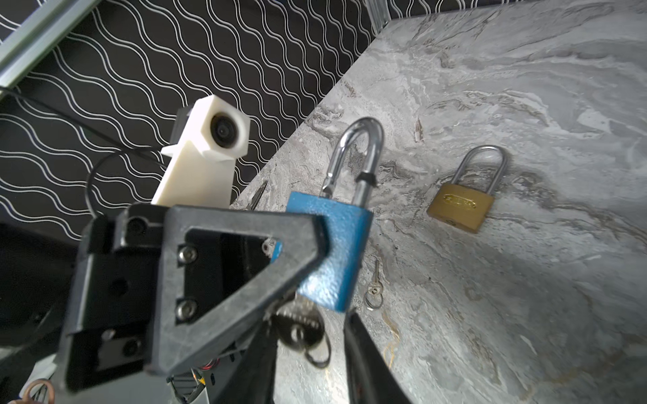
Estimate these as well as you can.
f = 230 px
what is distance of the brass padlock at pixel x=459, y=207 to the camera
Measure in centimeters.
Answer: The depth is 26.9 cm.
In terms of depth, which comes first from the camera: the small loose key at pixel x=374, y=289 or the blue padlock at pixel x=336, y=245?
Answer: The blue padlock is closer to the camera.
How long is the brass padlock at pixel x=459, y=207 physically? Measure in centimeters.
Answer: Around 11.8 cm long.
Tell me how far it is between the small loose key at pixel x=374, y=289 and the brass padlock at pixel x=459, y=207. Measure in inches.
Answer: Looks like 5.4 in.
